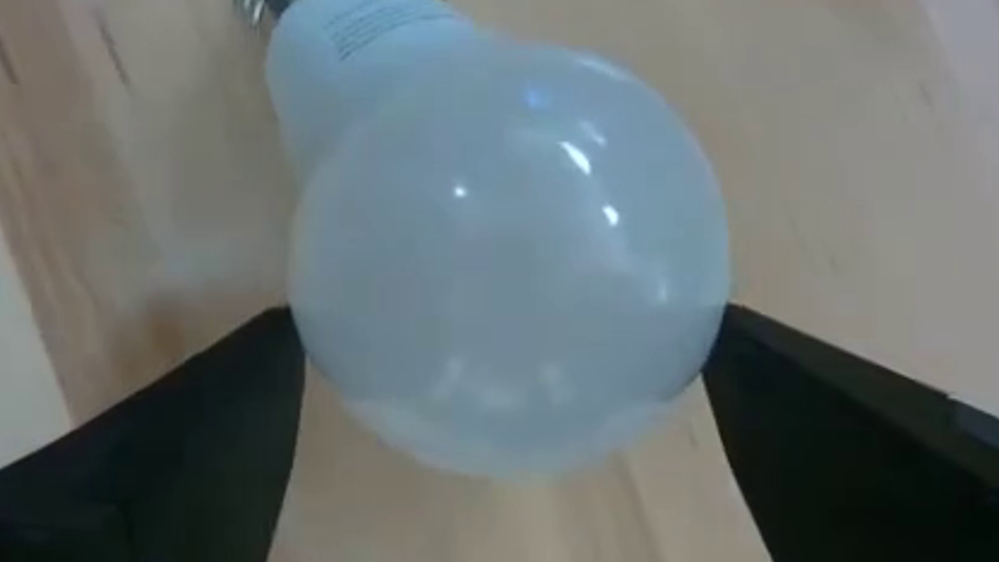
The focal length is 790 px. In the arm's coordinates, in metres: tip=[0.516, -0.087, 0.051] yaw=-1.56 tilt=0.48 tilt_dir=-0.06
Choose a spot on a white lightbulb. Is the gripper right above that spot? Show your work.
White lightbulb: pixel (503, 258)
Spot straight below the gripper: (526, 341)
Offset right in the picture ≈ -0.005 m
Offset up in the picture ≈ 0.010 m
Picture right, in the arm's axes = (cos(yaw), sin(yaw)) = (cos(-1.56), sin(-1.56)) = (0.011, -1.000)
Picture up, in the arm's axes = (-sin(yaw), cos(yaw)) = (1.000, 0.011)
Move = offset right × picture right + offset up × picture up = -0.005 × (0.011, -1.000) + 0.010 × (1.000, 0.011) = (0.010, 0.005) m
Goal = tip + move = (0.516, -0.087) + (0.010, 0.005) = (0.526, -0.082) m
Distance to move = √(0.010² + 0.005²) = 0.011 m
Lined up (within 0.02 m)? 0.011 < 0.02, so yes
